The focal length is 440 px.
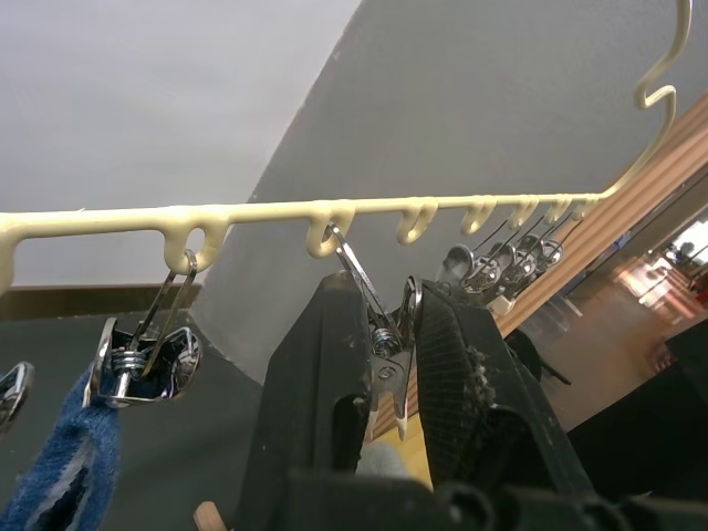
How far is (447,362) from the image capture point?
7.7 cm

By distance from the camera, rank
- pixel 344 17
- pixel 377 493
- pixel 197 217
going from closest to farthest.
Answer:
pixel 377 493 < pixel 197 217 < pixel 344 17

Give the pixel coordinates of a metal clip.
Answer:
[382, 332]

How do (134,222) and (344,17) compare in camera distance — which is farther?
(344,17)

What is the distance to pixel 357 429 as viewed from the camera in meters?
0.065

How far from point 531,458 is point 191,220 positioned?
8.4 centimetres

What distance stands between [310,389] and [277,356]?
0.050 feet

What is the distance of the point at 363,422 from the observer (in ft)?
0.213

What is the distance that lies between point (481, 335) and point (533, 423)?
0.057 ft

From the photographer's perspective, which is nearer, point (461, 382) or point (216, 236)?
point (461, 382)

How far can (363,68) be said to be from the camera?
808 millimetres

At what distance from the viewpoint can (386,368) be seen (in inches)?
4.24

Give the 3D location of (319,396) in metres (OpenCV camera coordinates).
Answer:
(-0.005, 0.019, 0.063)

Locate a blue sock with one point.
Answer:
(61, 465)

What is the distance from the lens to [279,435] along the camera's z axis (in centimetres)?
6.2

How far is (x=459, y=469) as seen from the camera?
0.068 meters

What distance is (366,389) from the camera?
0.064m

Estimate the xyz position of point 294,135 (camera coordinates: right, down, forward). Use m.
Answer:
(-0.127, -0.278, 0.927)

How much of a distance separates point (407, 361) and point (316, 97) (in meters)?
0.855
